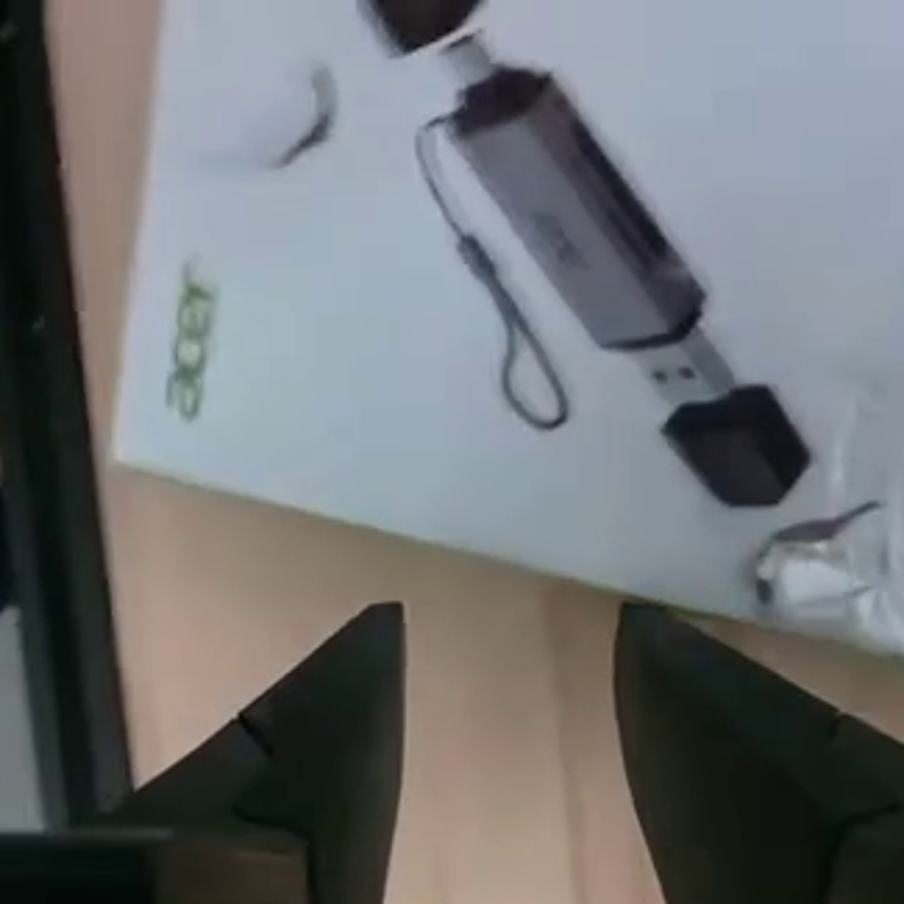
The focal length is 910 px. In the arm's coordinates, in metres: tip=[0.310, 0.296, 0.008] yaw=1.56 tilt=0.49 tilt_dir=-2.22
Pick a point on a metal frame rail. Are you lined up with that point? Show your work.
Metal frame rail: at (15, 418)
Going straight down, the gripper lands at: (557, 633)
Offset right in the picture ≈ -0.090 m
Offset up in the picture ≈ 0.028 m
Picture right, in the arm's axes = (cos(yaw), sin(yaw)) = (cos(1.56), sin(1.56)) = (0.011, 1.000)
Picture up, in the arm's axes = (-sin(yaw), cos(yaw)) = (-1.000, 0.011)
Move = offset right × picture right + offset up × picture up = -0.090 × (0.011, 1.000) + 0.028 × (-1.000, 0.011) = (-0.029, -0.090) m
Goal = tip + move = (0.310, 0.296) + (-0.029, -0.090) = (0.281, 0.206) m
Length of the move = √((-0.029)² + (-0.090)²) = 0.095 m
Lined up (within 0.02 m)? 0.095 ≥ 0.02, so no
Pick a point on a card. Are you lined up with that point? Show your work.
Card: at (668, 310)
Going straight down, the gripper lands at: (557, 633)
Offset right in the picture ≈ 0.014 m
Offset up in the picture ≈ 0.041 m
Picture right, in the arm's axes = (cos(yaw), sin(yaw)) = (cos(1.56), sin(1.56)) = (0.011, 1.000)
Picture up, in the arm's axes = (-sin(yaw), cos(yaw)) = (-1.000, 0.011)
Move = offset right × picture right + offset up × picture up = 0.014 × (0.011, 1.000) + 0.041 × (-1.000, 0.011) = (-0.041, 0.014) m
Goal = tip + move = (0.310, 0.296) + (-0.041, 0.014) = (0.269, 0.310) m
Length of the move = √((-0.041)² + 0.014²) = 0.043 m
Lined up (within 0.02 m)? 0.043 ≥ 0.02, so no
